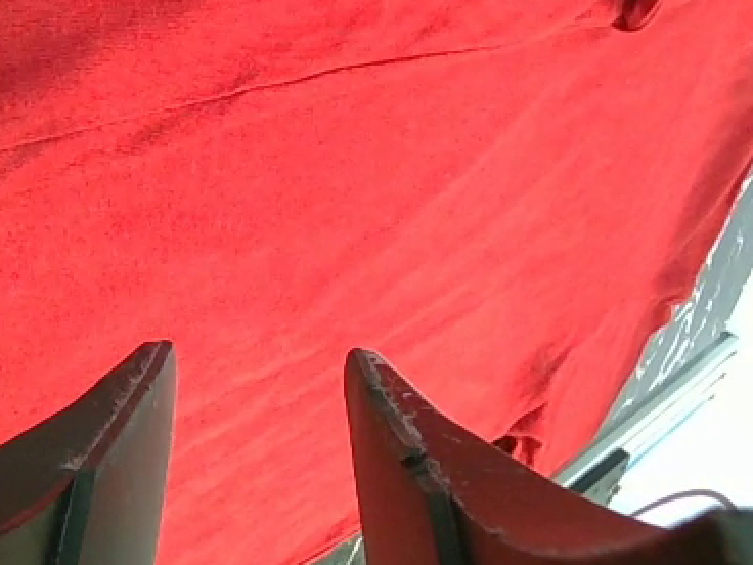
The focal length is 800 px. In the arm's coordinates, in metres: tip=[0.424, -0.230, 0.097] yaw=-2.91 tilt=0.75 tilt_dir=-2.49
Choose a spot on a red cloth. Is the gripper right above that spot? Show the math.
Red cloth: at (27, 64)
Where the gripper would land: (61, 201)
Error right in the picture ≈ -0.004 m
Error up in the picture ≈ 0.038 m
Picture right, in the arm's axes = (cos(yaw), sin(yaw)) = (cos(-2.91), sin(-2.91)) = (-0.973, -0.230)
Picture up, in the arm's axes = (-sin(yaw), cos(yaw)) = (0.230, -0.973)
Move = error right × picture right + error up × picture up = -0.004 × (-0.973, -0.230) + 0.038 × (0.230, -0.973) = (0.013, -0.036) m
Goal = tip + move = (0.424, -0.230) + (0.013, -0.036) = (0.437, -0.266) m
Distance to move = √(0.013² + (-0.036)²) = 0.038 m
Lined up (within 0.02 m)? 0.038 ≥ 0.02, so no
